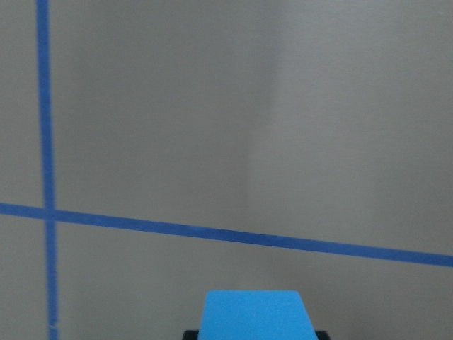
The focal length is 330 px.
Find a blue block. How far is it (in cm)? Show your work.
Position in the image: (235, 314)
Edges: (203, 315), (307, 315)
Span in the image = 307 − 203 = 104 px
Actual span ≈ 4.7 cm
Depth = focal length × actual span / span in the image = 330 × 4.7 / 104 = 14.9 cm
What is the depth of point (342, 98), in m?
0.26
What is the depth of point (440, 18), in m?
0.24
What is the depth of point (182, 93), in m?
0.26
